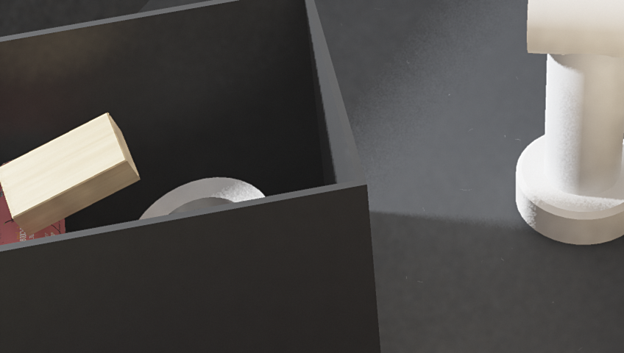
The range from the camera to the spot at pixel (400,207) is 1220 mm.
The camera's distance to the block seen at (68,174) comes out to 1015 mm.
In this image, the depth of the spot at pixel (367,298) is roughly 1001 mm.
